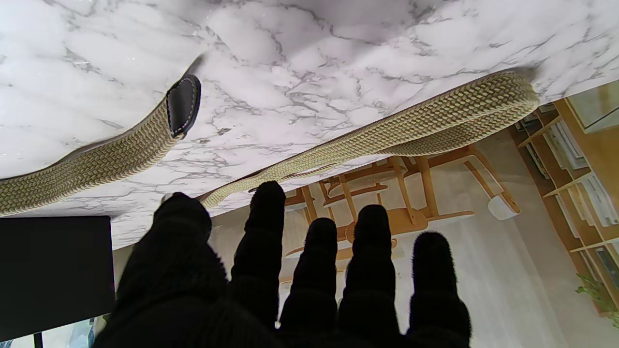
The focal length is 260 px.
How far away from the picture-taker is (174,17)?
0.395ft

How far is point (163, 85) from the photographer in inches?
6.40

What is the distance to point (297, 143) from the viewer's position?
0.30 metres

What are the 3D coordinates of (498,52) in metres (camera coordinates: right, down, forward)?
(0.154, -0.104, 0.206)

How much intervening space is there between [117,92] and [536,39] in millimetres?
298

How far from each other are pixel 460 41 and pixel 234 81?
15.9 cm

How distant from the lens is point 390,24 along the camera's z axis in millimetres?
154

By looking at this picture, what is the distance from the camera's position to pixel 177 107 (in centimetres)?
17.1

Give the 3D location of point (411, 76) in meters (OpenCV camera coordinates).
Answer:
(0.087, -0.088, 0.213)

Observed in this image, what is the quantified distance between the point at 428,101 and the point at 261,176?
226 millimetres

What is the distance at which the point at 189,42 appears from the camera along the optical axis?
136 millimetres

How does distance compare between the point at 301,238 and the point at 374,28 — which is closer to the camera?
the point at 374,28

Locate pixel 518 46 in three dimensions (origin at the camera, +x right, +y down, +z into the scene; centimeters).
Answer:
(16.6, -10.8, 20.2)

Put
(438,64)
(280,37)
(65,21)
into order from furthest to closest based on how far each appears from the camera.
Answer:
(438,64) → (280,37) → (65,21)

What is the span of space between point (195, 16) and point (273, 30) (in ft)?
0.13

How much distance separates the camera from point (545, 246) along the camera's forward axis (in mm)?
500

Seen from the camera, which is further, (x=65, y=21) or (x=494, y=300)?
(x=494, y=300)

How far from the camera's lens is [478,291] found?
0.51m

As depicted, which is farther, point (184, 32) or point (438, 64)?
point (438, 64)

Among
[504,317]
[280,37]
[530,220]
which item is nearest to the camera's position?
[280,37]

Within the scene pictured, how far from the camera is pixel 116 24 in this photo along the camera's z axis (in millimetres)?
118

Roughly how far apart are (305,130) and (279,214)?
149 millimetres

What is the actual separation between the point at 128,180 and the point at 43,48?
0.668 ft
